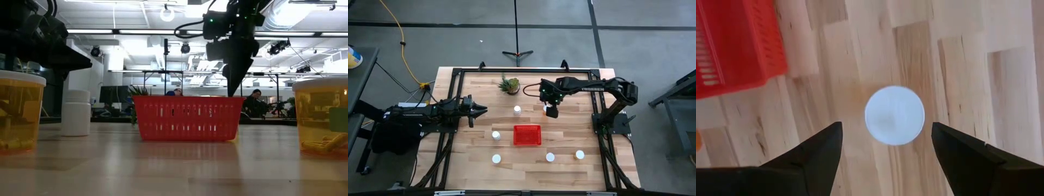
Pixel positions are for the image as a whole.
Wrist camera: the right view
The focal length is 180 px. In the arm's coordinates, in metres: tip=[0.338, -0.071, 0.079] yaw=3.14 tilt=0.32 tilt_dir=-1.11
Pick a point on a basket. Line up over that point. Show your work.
Basket: pixel (734, 49)
Where the gripper would land: (891, 121)
Error right in the image ≈ -0.186 m
Error up in the image ≈ 0.068 m
Image right, in the arm's axes = (cos(yaw), sin(yaw)) = (cos(3.14), sin(3.14)) = (-1.000, 0.002)
Image up, in the arm's axes = (-sin(yaw), cos(yaw)) = (-0.002, -1.000)
Move = error right × image right + error up × image up = -0.186 × (-1.000, 0.002) + 0.068 × (-0.002, -1.000) = (0.186, -0.068) m
Target = tip + move = (0.338, -0.071) + (0.186, -0.068) = (0.524, -0.139) m
Distance to move = √(0.186² + (-0.068)²) = 0.198 m
Lined up already (within 0.02 m)? 0.198 ≥ 0.02, so no
